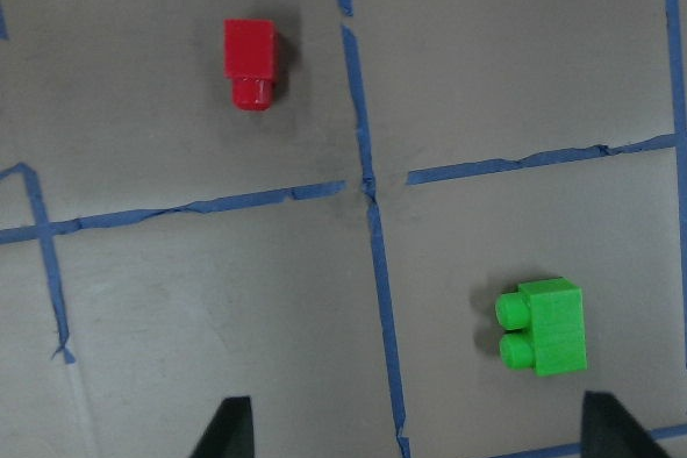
Question: If a robot used the red block at (249, 37)'s position as its estimate of where the green block at (541, 316) is, which way would that estimate be off in the image, right or left?
Answer: left

Question: From the camera's view, to catch the green block at (541, 316) before it topples sideways into the red block at (249, 37), put the support on its left or right side?
Answer: left

Question: Cutting away the image from the bottom up, is the green block at (541, 316) gone before the red block at (249, 37)?
Answer: yes

